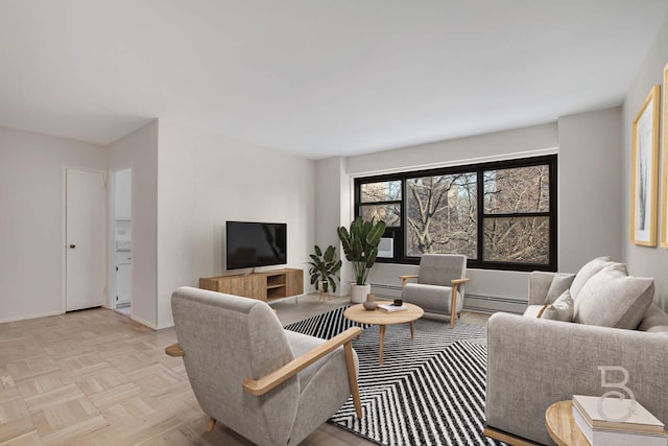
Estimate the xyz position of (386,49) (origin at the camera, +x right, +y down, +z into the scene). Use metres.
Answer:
(0.39, -1.28, 2.49)

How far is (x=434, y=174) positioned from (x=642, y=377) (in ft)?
14.1

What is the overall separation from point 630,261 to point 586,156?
131cm

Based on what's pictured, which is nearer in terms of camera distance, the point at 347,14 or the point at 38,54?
the point at 347,14

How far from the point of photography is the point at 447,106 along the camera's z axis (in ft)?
11.8

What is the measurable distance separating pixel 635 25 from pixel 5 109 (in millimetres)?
5698

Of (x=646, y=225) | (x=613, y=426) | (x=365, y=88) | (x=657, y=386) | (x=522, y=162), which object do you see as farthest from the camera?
(x=522, y=162)

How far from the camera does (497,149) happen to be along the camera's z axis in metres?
4.56

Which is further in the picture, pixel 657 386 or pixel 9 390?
pixel 9 390

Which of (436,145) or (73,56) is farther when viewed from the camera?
(436,145)

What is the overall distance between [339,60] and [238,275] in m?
3.25

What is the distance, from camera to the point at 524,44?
7.92 ft

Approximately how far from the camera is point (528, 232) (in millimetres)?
4523

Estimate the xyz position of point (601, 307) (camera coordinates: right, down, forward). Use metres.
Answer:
(1.30, 0.41, 1.64)

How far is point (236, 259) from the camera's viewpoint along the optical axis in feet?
14.9

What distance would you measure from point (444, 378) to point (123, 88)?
3772 mm

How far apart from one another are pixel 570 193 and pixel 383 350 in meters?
2.82

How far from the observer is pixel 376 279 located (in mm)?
5832

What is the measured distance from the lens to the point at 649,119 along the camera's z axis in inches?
92.6

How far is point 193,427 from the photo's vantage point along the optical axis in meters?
2.00

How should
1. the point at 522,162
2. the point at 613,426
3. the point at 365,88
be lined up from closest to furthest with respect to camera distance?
1. the point at 613,426
2. the point at 365,88
3. the point at 522,162

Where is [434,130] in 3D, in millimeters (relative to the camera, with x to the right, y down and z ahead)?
(1333, -1229, 4469)

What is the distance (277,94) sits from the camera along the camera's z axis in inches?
130
